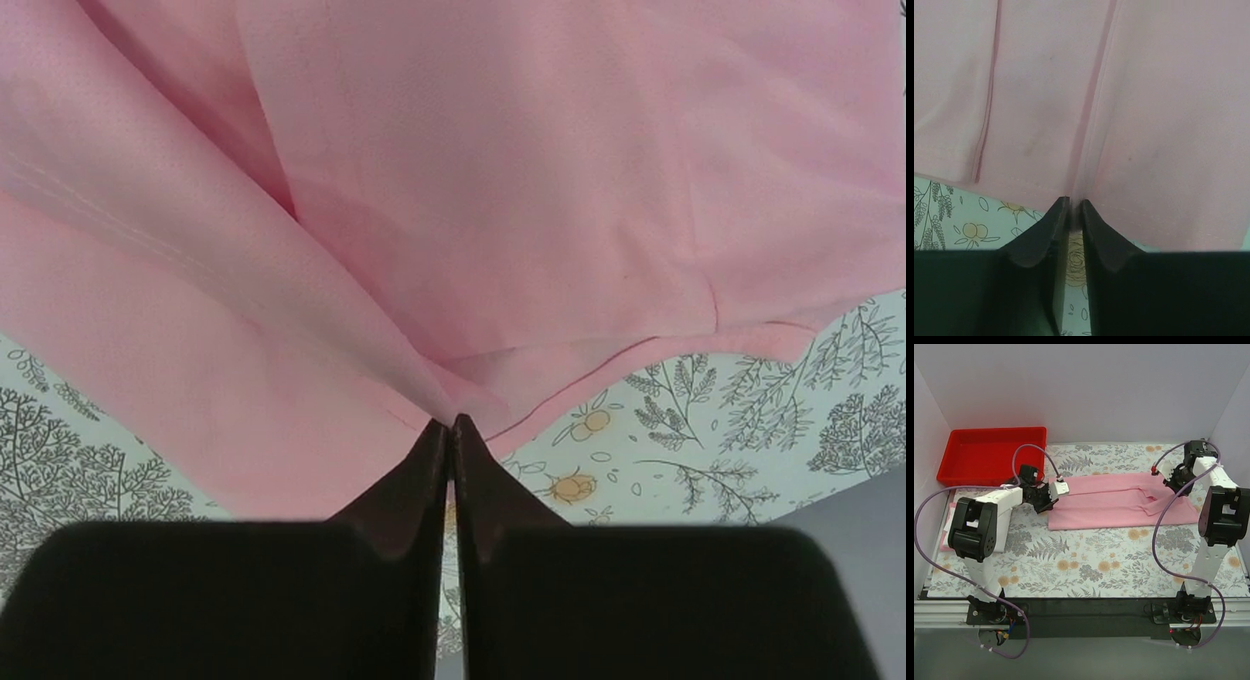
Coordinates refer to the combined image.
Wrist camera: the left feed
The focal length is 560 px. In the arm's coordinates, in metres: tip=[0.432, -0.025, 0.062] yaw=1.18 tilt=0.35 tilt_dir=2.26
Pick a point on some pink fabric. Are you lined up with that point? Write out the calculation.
Pink fabric: at (566, 170)
Where the gripper would land: (440, 385)
Offset right in the picture: about 0.040 m
Offset up in the picture: about 0.054 m
Picture right, in the arm's axes = (cos(yaw), sin(yaw)) = (cos(1.18), sin(1.18)) = (0.381, 0.925)
Picture up, in the arm's axes = (-sin(yaw), cos(yaw)) = (-0.925, 0.381)
Move = offset right * picture right + offset up * picture up = 0.040 * (0.381, 0.925) + 0.054 * (-0.925, 0.381) = (-0.035, 0.058) m
Goal = tip + move = (0.432, -0.025) + (-0.035, 0.058) = (0.397, 0.033) m
Length of the move = sqrt((-0.035)^2 + 0.058^2) = 0.068 m
Lined up (within 0.02 m)? 0.068 >= 0.02, so no
